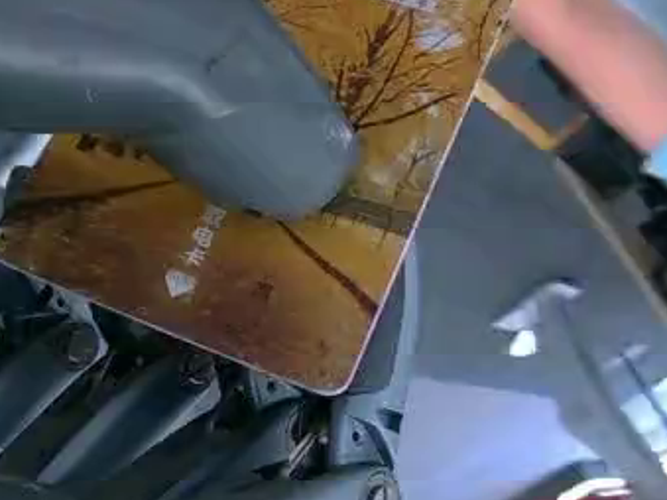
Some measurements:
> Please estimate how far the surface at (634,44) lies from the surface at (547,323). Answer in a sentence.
It comes to 3.20 m.
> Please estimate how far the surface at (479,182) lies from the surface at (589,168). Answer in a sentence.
It comes to 0.41 m.
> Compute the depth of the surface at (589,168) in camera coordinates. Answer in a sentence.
It's 2.81 m away.
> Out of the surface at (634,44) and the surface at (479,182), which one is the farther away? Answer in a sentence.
The more distant is the surface at (479,182).
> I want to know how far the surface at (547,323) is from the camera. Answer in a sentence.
It's about 3.77 m away.
